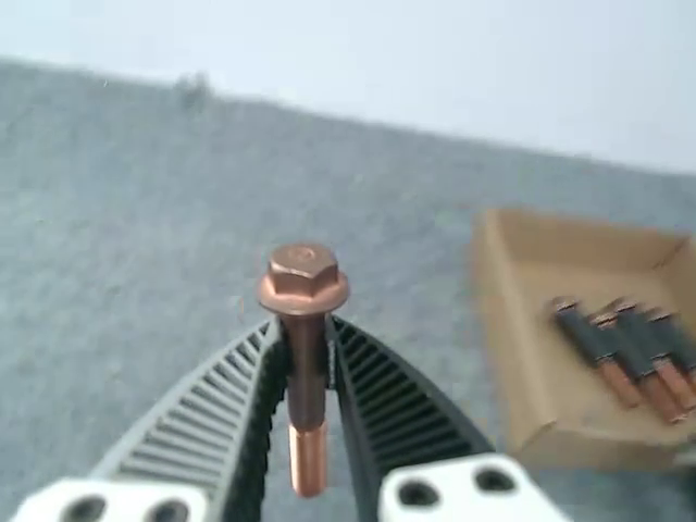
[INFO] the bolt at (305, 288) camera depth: 0.110 meters
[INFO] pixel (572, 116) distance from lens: 0.452 meters
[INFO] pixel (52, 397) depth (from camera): 0.250 meters
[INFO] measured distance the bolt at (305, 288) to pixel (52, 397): 0.208 meters
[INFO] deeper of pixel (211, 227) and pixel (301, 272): Pixel (211, 227)
